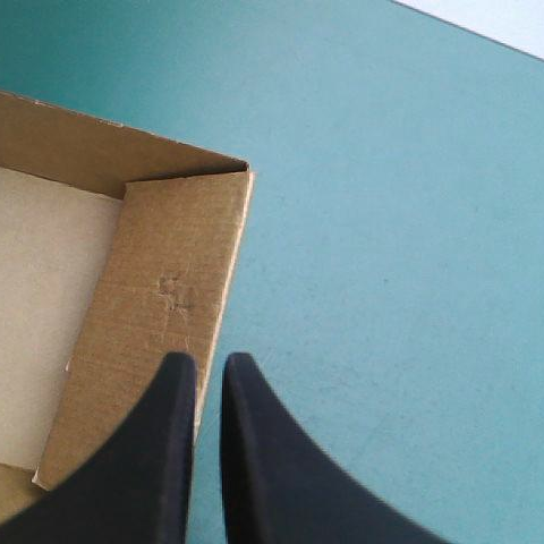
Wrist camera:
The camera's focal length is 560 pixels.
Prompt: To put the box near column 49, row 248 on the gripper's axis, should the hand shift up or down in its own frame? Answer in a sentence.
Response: In the tool frame, pointing straight at the box near column 49, row 248 requires the gripper to move down.

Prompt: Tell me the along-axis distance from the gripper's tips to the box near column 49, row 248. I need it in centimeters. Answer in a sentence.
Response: Projected onto the approach axis, the distance from the fingertips to the box near column 49, row 248 comes to 23.7 centimeters.

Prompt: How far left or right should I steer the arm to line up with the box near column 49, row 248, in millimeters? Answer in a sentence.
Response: The horizontal offset in the image from the tool tip to the box near column 49, row 248 is 102 millimeters left.

